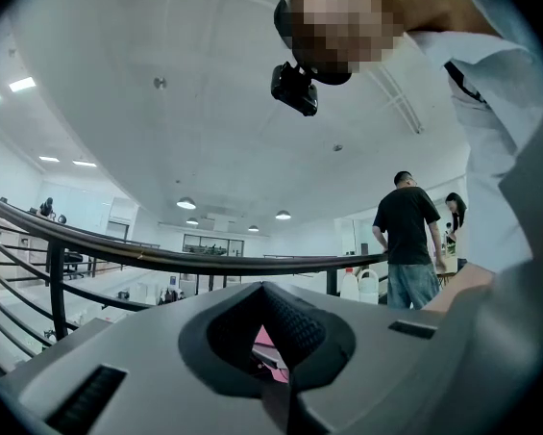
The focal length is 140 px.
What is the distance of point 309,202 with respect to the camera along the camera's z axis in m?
5.226

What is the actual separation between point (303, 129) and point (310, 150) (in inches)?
28.38

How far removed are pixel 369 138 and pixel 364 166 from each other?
31.90 inches

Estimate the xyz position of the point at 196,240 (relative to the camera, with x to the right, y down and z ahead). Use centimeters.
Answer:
(-352.9, 110.3, 634.4)

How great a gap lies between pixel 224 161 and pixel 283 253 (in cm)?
477.0

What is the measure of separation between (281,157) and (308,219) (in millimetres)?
2713

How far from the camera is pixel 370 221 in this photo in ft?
15.854

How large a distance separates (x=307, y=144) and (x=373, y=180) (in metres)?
1.931

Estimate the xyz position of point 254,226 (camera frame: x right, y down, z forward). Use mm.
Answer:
(-834, 448, 6964)

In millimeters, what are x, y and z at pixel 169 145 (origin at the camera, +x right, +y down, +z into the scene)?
(-2588, -1809, 2953)

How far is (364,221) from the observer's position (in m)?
5.042

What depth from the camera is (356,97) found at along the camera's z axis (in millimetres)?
1928

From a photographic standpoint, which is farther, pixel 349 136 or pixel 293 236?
pixel 293 236

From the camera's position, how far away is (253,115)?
247.3 cm

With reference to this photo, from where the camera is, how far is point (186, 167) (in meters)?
3.867

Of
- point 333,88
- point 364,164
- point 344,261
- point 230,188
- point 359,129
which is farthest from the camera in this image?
point 230,188

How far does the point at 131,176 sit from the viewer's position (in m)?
2.508

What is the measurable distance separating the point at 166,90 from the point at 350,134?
3851mm

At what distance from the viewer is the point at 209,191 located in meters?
5.328

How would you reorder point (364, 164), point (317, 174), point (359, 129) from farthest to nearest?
point (317, 174) > point (364, 164) > point (359, 129)

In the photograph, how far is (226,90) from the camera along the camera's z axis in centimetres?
191.8

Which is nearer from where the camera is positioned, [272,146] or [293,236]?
[272,146]

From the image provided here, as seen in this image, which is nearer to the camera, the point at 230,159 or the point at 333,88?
the point at 333,88
